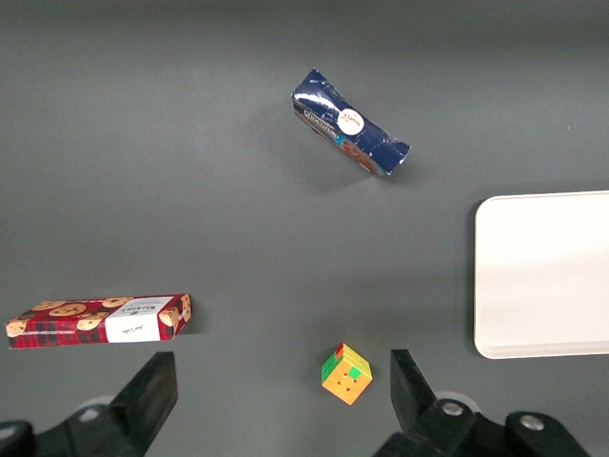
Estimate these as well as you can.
Under 30 cm from the camera, the spot at pixel 470,353? Return a boolean.

false

What's the distance to the spot at pixel 149,249 from the camera position?

roughly 56.9 cm

Give me the direct distance from the spot at pixel 470,353 to the spot at pixel 431,84.

roughly 42.4 cm

What distance separates the spot at pixel 325,336 from the camera?

roughly 59.3 cm

